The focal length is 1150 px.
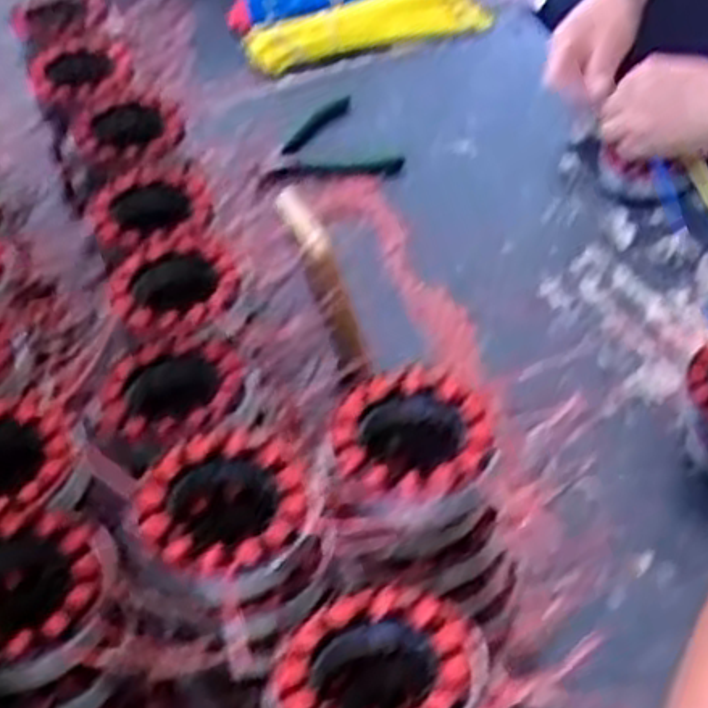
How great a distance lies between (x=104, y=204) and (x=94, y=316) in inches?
3.34

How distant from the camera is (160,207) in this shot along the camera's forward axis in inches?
29.88

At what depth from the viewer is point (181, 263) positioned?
70.6 cm

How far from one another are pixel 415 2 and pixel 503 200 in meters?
0.32

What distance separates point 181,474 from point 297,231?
0.676 feet

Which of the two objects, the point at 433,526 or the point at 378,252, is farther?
the point at 378,252

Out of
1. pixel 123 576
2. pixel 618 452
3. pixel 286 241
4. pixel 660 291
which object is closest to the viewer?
pixel 123 576

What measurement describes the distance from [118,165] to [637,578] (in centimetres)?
43.7

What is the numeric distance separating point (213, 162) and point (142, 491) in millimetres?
301

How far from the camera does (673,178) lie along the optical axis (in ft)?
3.08

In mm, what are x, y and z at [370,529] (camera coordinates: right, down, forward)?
(8, 82, 535)

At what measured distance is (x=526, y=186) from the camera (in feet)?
3.29

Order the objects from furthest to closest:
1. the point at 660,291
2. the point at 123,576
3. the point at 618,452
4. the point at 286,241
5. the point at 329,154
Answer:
the point at 329,154 > the point at 660,291 > the point at 618,452 > the point at 286,241 > the point at 123,576

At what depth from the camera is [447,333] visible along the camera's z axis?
88.5cm

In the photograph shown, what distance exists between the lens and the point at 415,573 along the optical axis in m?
0.58

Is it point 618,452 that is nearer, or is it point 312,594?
point 312,594

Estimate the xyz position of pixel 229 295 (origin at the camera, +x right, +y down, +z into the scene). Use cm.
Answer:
(-7.2, -3.3, 67.2)

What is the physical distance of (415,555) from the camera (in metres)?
0.56

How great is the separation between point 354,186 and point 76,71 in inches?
10.15

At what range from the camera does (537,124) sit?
1037mm

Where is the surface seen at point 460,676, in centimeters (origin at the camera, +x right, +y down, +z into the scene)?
(4.3, 13.1, 46.0)

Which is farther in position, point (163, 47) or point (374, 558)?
point (163, 47)

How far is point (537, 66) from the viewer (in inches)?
42.32
